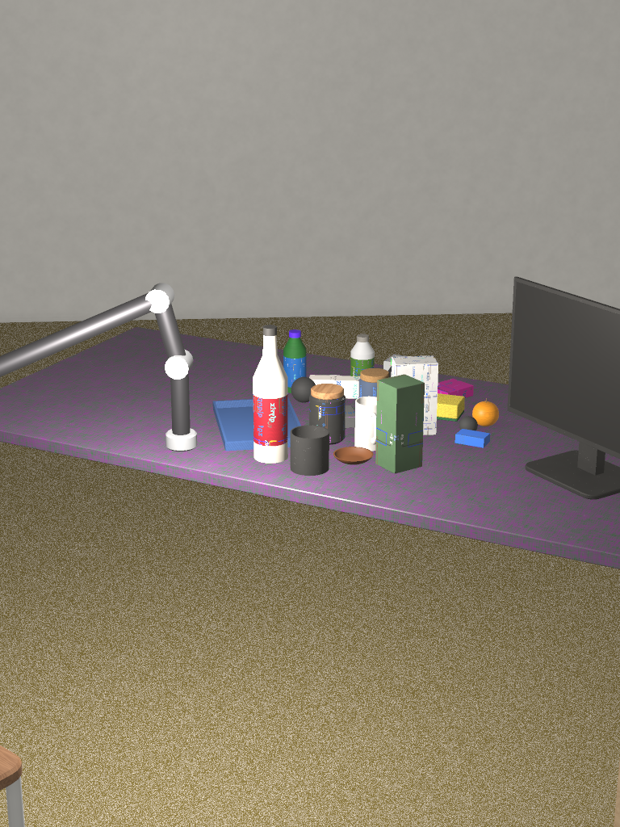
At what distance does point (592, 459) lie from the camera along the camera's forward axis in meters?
3.056

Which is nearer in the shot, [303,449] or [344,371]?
[303,449]

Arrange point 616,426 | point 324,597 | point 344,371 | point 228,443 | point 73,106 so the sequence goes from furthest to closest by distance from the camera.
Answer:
point 73,106, point 324,597, point 344,371, point 228,443, point 616,426

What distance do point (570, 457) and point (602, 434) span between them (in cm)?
16.8

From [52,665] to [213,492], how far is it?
47.28 inches

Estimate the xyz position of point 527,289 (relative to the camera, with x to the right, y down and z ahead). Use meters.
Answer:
(0.473, -0.270, 3.115)

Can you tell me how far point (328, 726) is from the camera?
345.7 centimetres

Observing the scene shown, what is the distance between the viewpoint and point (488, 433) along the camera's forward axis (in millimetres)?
3263

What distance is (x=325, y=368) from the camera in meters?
3.777

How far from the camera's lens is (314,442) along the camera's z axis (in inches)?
120.30

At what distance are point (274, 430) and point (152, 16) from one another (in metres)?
3.690

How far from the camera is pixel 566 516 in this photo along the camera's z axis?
288.1cm

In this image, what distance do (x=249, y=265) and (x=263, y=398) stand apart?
3.673 meters

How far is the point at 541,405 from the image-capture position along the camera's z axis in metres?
3.148

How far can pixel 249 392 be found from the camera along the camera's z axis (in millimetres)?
3592

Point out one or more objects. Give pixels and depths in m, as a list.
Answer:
- mug (309, 450): 3.060 m
- jar (328, 409): 3.218 m

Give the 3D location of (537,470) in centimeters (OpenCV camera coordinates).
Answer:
(49.0, 12.3, 308.5)

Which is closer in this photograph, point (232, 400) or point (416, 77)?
point (232, 400)
